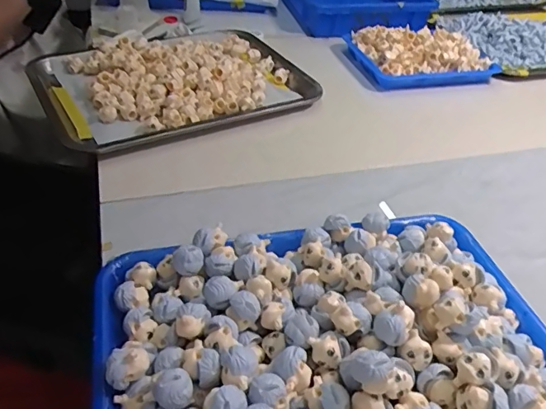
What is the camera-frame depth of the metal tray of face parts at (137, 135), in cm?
66.8
